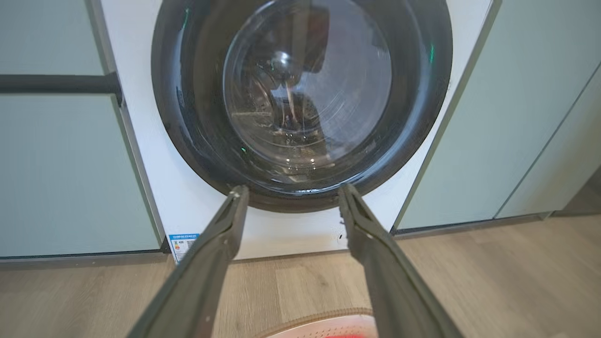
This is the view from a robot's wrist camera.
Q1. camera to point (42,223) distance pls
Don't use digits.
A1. forty-five centimetres

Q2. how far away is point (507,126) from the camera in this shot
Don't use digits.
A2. fifty-seven centimetres

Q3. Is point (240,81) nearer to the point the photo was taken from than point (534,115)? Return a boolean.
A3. true

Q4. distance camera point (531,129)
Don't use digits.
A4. sixty centimetres

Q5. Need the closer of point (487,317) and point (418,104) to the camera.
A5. point (418,104)

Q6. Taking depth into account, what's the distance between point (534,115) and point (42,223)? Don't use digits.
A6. one hundred nineteen centimetres

